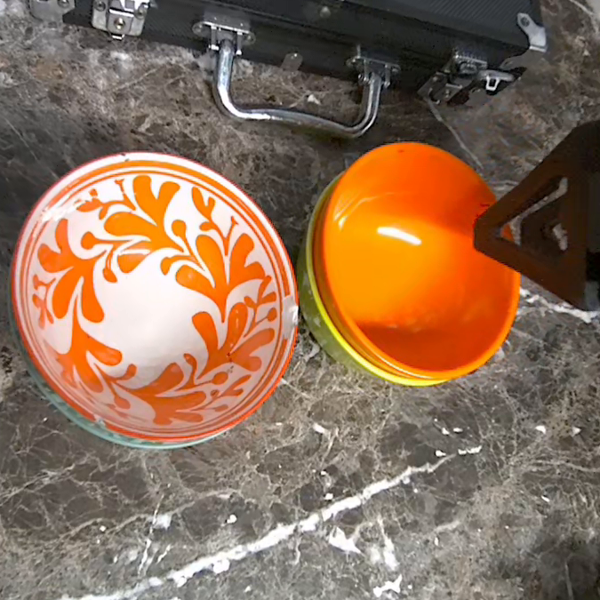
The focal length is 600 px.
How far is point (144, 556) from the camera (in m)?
0.277
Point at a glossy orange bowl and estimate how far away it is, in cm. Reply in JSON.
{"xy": [420, 300], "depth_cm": 32.5}
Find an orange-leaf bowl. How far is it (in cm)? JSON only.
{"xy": [154, 286], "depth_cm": 28.0}
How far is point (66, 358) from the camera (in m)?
0.244
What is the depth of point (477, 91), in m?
0.398
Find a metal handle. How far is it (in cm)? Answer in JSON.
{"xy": [225, 42], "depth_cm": 32.5}
